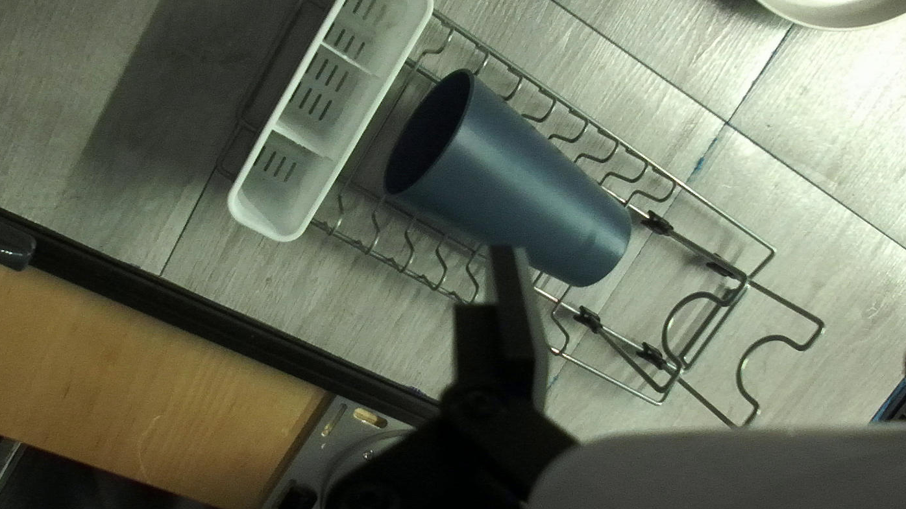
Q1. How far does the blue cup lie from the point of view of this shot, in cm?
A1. 39

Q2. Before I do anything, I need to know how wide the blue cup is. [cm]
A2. 7

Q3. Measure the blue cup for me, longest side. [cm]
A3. 16

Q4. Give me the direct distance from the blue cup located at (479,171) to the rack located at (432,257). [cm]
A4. 13

